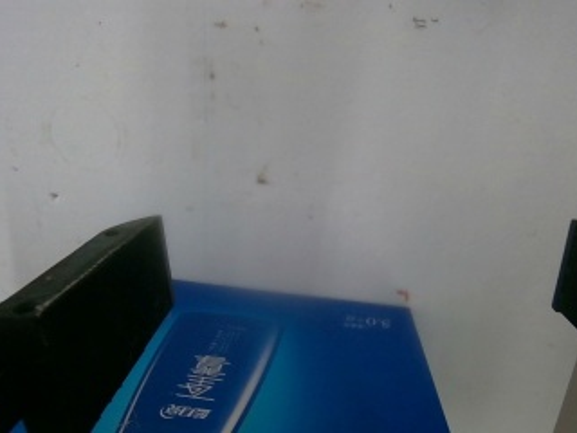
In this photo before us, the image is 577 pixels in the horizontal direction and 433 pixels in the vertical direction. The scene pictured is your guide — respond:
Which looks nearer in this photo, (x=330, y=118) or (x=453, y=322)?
(x=330, y=118)

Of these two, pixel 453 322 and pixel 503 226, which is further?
pixel 453 322

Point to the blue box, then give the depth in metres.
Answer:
(302,370), 0.214 metres

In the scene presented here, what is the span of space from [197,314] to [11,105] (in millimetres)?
193

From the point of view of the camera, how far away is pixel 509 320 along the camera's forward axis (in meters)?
0.284

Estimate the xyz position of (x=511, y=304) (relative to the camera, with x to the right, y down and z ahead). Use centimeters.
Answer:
(16.8, 6.6, 28.0)

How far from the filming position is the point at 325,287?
29.3 cm

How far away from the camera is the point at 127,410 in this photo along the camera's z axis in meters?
0.183

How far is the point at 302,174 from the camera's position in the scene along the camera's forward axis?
27.1cm

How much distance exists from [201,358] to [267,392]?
44 millimetres

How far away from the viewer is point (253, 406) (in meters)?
0.188

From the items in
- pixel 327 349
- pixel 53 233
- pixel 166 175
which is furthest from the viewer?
pixel 53 233

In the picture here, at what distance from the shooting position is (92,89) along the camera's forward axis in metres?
0.272

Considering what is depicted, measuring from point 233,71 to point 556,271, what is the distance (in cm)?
26.8

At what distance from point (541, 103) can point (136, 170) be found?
0.278 meters

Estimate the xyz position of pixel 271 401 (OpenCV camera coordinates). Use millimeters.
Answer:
(-8, 91, 192)

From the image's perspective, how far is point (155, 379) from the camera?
202 millimetres

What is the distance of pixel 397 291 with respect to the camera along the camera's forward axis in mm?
287
